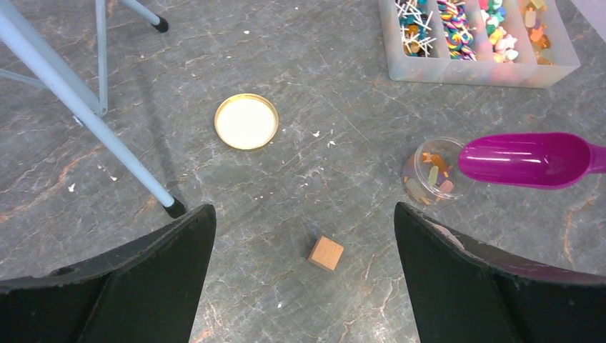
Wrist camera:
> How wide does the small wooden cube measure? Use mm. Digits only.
32
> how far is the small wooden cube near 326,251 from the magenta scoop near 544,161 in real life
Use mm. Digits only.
253
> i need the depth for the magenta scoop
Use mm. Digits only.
325
